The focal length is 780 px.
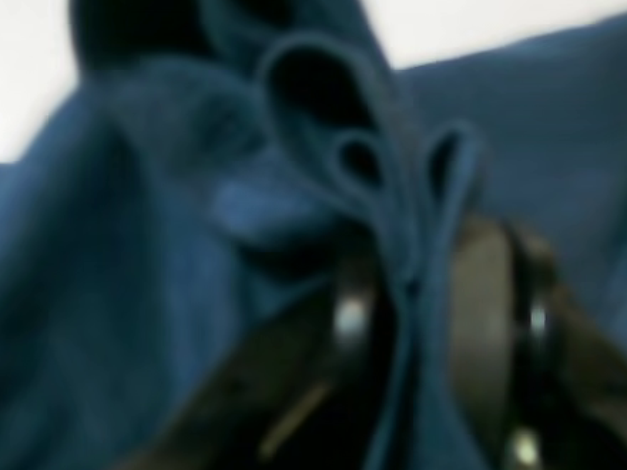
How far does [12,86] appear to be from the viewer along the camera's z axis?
0.177 meters

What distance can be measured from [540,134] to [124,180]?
9.1 centimetres

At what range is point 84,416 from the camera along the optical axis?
145 mm

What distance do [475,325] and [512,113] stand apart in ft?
0.304

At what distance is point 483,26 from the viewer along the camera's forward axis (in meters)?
0.192

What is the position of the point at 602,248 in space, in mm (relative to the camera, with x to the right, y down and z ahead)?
(64, 3, 166)

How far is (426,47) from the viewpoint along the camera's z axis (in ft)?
0.620

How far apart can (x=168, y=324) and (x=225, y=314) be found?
12 mm

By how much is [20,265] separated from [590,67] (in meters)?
0.131

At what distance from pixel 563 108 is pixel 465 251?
3.60 inches

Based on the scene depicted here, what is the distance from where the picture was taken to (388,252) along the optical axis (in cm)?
10.4

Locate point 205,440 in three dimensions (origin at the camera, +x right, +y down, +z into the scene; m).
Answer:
(-0.010, 0.021, 0.078)

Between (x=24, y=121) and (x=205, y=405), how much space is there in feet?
0.361

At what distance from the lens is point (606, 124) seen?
0.178 meters

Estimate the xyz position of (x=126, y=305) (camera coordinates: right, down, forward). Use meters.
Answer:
(-0.035, 0.014, 0.153)

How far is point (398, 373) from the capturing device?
0.099m

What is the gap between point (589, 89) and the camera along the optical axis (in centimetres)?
18.0

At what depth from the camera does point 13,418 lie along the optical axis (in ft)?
0.476
